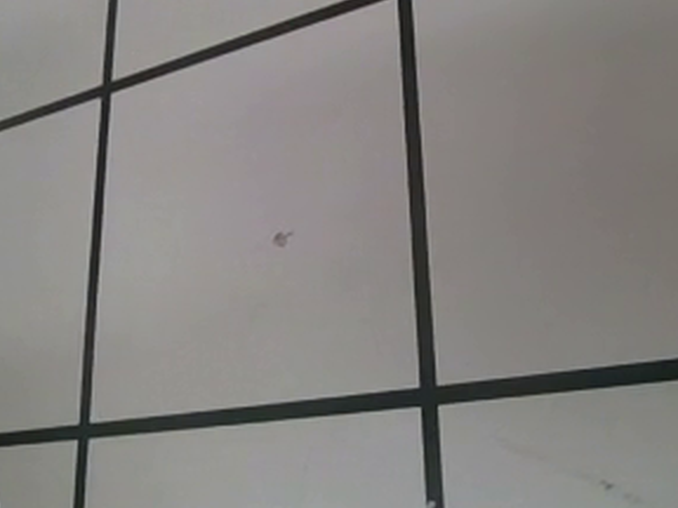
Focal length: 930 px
Comparing the spot at pixel [276, 403] with the spot at pixel [672, 422], the object at greater depth is the spot at pixel [276, 403].
In this image, the depth of the spot at pixel [389, 139] is roughly 21.8 cm.
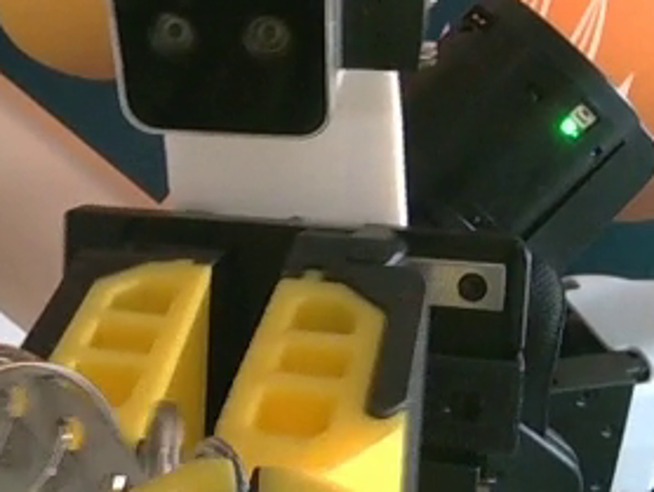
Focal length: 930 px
Comparing the spot at pixel [161, 358] with the spot at pixel [523, 481], the object at greater depth is the spot at pixel [523, 481].
In this image, the depth of the spot at pixel [118, 462] is roughly 12.1 cm.
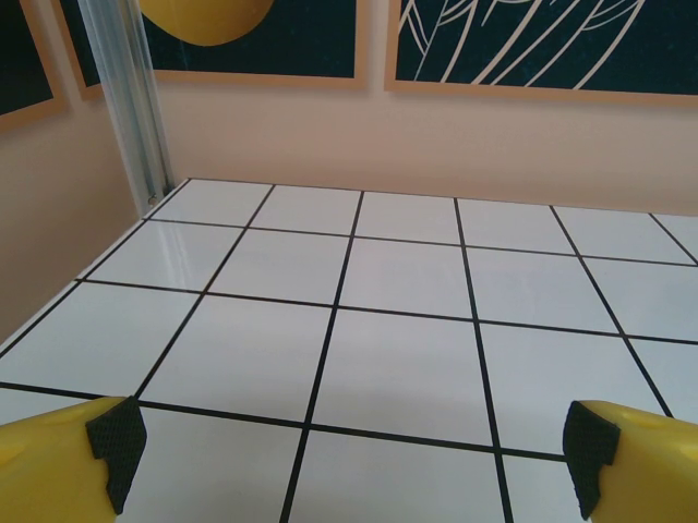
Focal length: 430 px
Comparing the spot at pixel [91, 227] with the spot at pixel [183, 340], the object at greater depth is the spot at pixel [91, 227].
In this image, the depth of the spot at pixel [109, 199] is roughly 44.4 cm.
